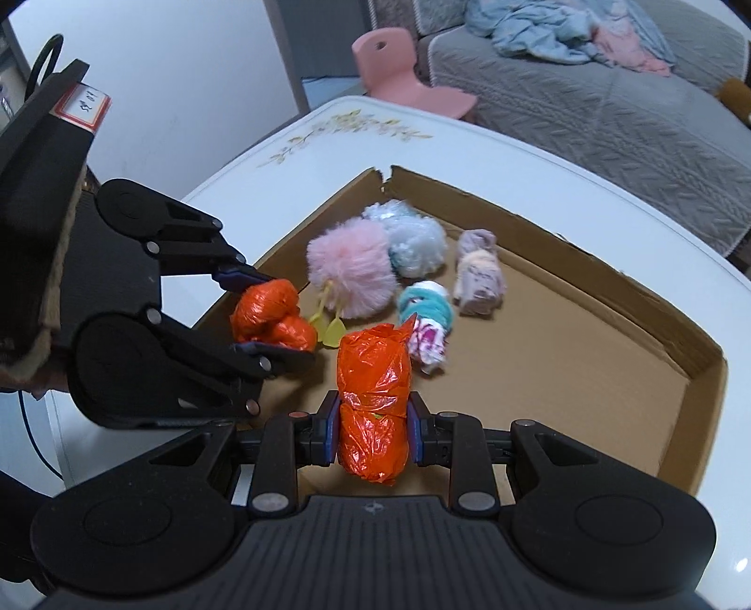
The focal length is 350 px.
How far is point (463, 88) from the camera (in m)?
0.920
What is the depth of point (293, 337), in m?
0.190
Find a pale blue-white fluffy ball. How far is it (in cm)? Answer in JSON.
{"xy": [408, 240], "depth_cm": 23.1}
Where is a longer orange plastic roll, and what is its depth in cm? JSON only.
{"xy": [372, 404], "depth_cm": 12.5}
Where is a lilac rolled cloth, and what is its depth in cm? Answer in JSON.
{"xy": [478, 272], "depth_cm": 22.4}
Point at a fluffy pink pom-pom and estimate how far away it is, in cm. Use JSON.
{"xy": [351, 275], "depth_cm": 21.7}
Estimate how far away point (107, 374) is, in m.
0.101
